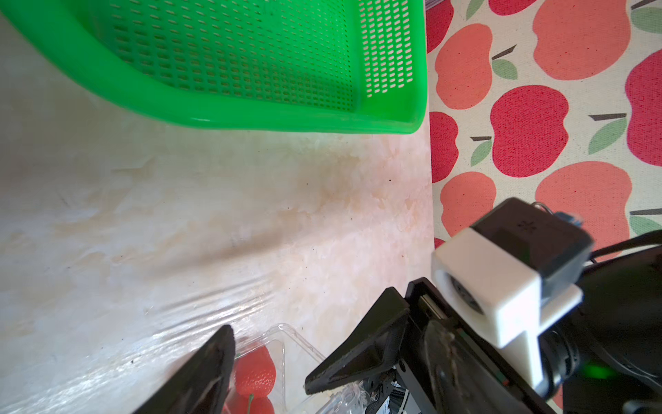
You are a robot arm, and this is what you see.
Is the container at pixel (279, 65) left or right of the robot hand?
A: left
B: right
=> A
distance left right from fingers to the glossy red strawberry at pixel (253, 367)?
A: left 3 inches
B: right 3 inches
=> A
how far do the fingers have to go forward to get to the container at pixel (279, 65)
A: 4 inches
B: 2 inches
C: 9 inches
D: 1 inch
=> C
The container at pixel (279, 65) - up or down from the gripper's centerline in the wrist image?
A: down
B: up
=> B
